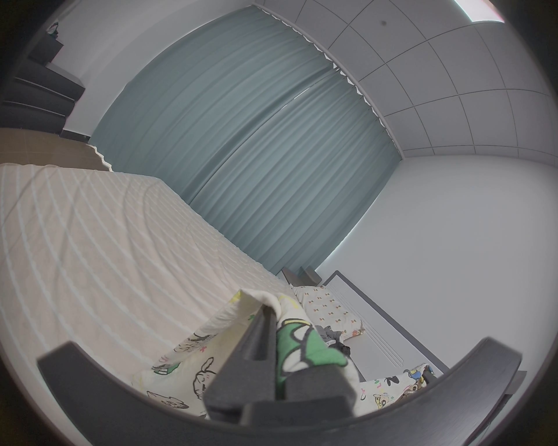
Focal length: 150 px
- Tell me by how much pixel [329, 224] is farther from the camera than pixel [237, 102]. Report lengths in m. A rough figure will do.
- 0.6 m
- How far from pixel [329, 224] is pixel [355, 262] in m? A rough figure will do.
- 0.6 m
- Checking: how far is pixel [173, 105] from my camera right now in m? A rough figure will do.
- 1.1 m
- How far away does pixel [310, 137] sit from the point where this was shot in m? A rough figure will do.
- 1.5 m
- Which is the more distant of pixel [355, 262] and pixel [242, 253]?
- pixel [355, 262]
